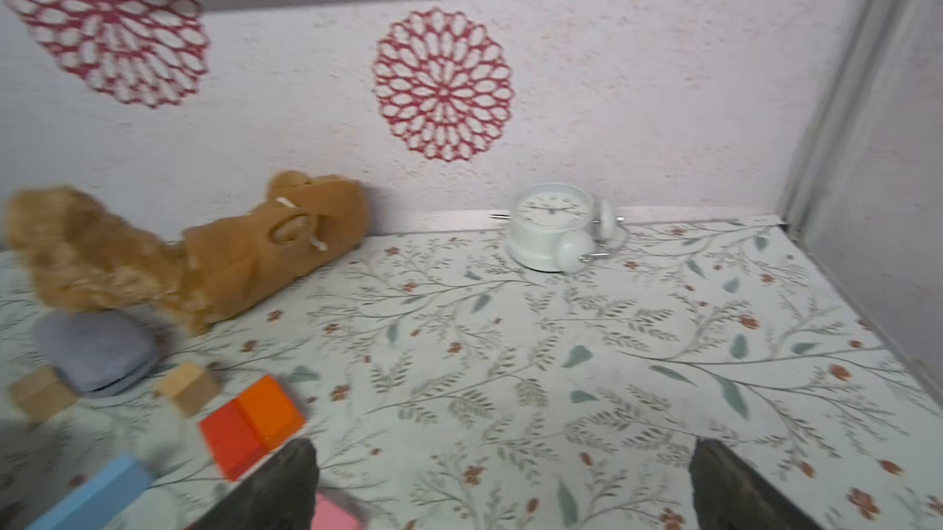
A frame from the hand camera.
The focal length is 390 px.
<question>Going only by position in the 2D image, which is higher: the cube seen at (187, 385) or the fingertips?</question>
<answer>The cube seen at (187, 385).</answer>
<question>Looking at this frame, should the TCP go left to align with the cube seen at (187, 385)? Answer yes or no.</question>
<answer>Yes.</answer>
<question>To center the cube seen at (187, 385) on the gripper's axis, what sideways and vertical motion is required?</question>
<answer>Left by 276 mm; down by 164 mm.</answer>
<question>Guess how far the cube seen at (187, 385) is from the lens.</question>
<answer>334 mm.</answer>
